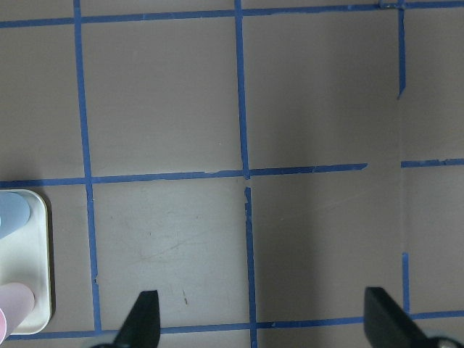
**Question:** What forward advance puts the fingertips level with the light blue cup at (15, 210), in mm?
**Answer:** Something like 304 millimetres.

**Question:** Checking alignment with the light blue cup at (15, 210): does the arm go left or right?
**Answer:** left

